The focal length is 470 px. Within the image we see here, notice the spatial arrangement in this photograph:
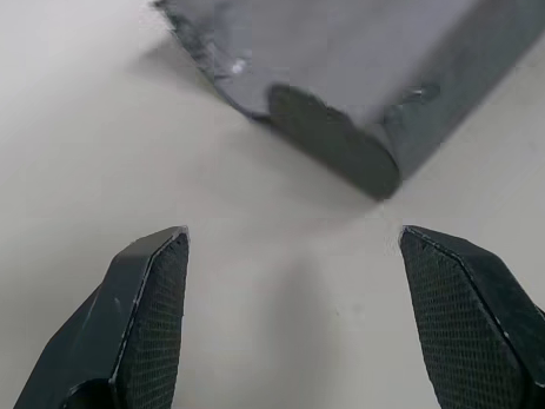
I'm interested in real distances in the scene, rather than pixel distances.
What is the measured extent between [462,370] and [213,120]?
14.5 cm

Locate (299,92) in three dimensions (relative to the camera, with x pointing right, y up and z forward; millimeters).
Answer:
(9, 36, 151)

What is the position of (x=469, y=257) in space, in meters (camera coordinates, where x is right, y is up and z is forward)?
(0.033, -0.009, 0.078)

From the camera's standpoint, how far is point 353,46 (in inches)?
8.01

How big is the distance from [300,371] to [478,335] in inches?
2.76

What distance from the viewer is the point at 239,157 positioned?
18.3cm

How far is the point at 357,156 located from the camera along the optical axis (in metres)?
0.157

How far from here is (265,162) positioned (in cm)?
18.0

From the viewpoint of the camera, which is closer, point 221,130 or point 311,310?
point 311,310

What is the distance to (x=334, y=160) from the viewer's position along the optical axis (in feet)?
0.555

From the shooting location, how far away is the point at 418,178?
0.168 m

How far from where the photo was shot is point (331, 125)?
0.153 meters

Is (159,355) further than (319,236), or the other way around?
(319,236)

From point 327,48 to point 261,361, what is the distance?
136mm

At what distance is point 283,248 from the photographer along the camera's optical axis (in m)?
0.158

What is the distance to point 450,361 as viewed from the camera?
8.1cm

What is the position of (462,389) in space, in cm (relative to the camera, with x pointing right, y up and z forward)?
(3.1, -3.0, 7.6)

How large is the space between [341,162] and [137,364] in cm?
11.7

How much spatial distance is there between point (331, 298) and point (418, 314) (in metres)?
0.049

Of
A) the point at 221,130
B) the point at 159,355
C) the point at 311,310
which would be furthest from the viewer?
the point at 221,130

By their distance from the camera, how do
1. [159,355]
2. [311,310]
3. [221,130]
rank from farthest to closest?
[221,130] → [311,310] → [159,355]

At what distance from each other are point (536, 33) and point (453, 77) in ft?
0.206

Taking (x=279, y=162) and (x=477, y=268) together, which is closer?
(x=477, y=268)
